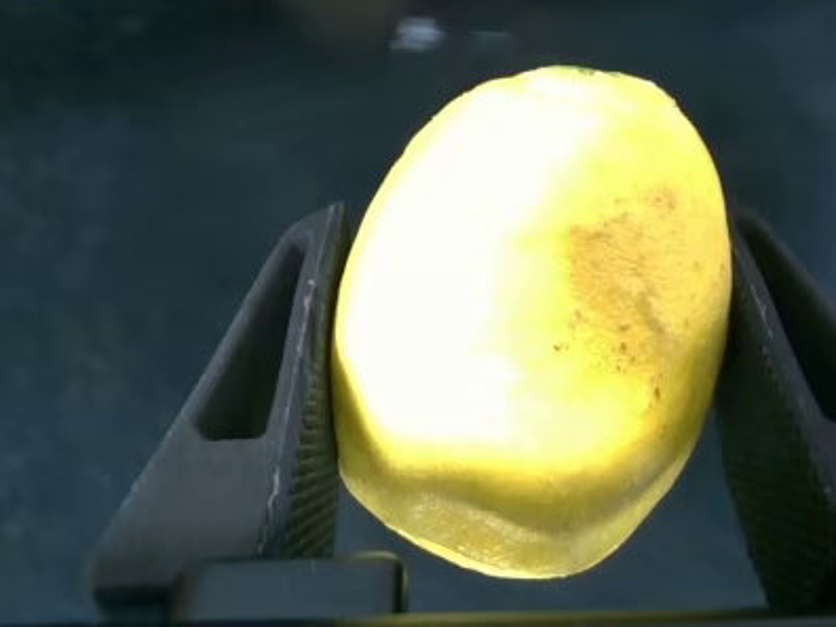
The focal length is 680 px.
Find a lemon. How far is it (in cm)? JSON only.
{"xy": [537, 290], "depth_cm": 7.8}
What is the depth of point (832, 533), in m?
0.065
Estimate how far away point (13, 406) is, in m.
0.146
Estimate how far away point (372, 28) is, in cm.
13.6
